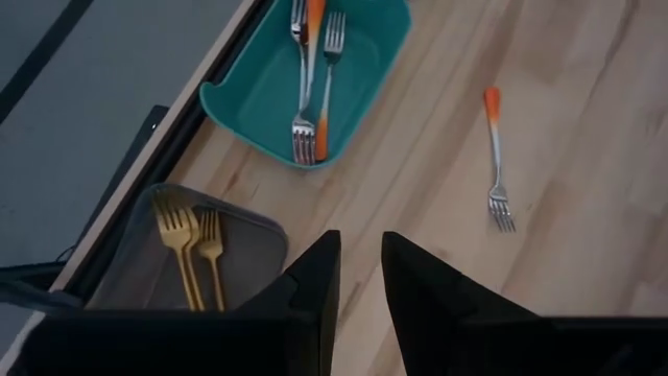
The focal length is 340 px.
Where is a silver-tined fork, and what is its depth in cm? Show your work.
Location: (499, 210)
Edge pixels: (487, 89), (503, 231)
Size in pixels = √((503 - 487)² + (231 - 89)²) = 143 px
Real size ≈ 17.2 cm
Depth = focal length · real size / size in pixels = 340 · 17.2 / 143 = 40.9 cm
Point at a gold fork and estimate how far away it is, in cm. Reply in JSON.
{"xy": [212, 239], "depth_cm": 35.1}
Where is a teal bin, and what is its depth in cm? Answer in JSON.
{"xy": [248, 103], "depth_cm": 38.3}
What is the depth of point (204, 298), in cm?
33.6
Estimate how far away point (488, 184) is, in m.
0.392
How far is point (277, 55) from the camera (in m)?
0.393
